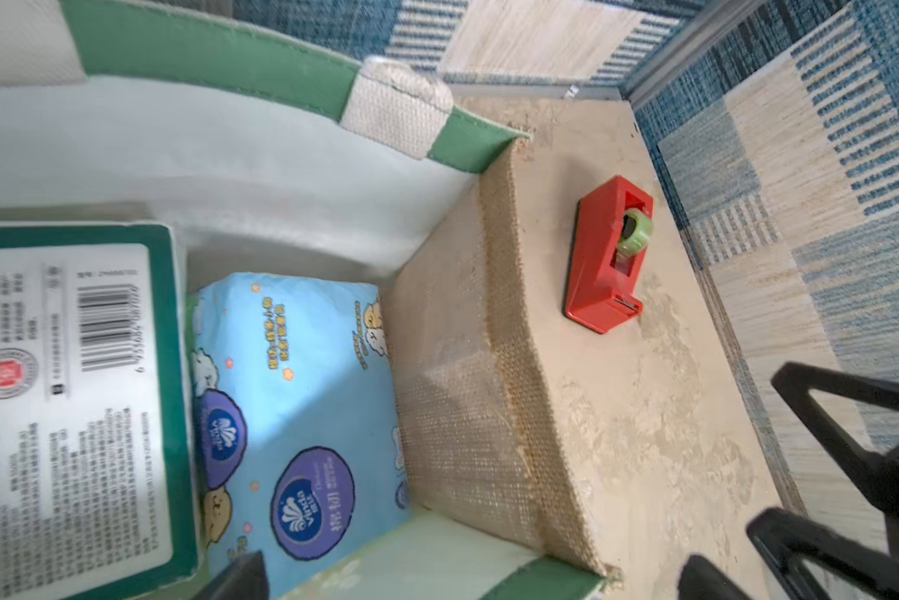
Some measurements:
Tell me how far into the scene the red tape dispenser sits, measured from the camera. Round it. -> 0.46m
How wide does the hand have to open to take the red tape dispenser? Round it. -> 0.08m
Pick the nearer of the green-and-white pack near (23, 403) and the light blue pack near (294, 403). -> the green-and-white pack
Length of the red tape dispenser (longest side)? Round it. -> 0.17m
